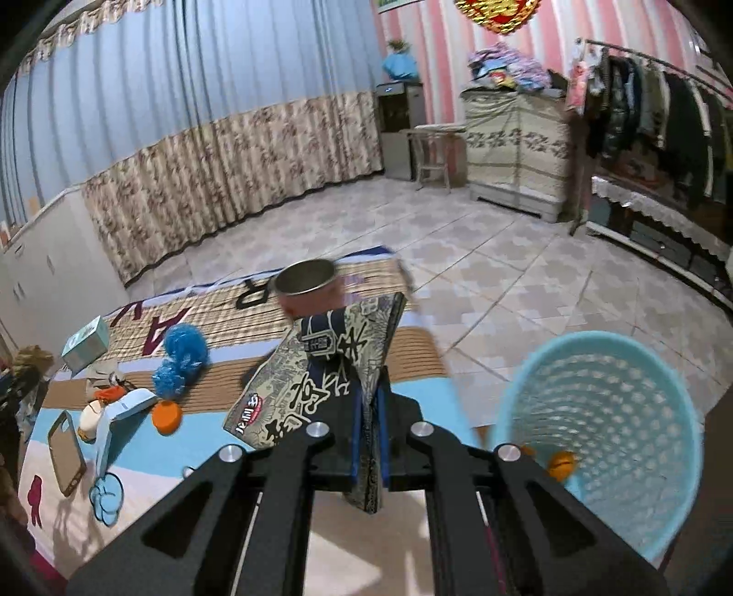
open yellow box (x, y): can't see any open yellow box
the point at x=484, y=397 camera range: 73.6cm
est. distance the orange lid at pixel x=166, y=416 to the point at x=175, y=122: 233.1cm
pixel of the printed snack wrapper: x=321, y=362
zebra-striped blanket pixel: not in frame
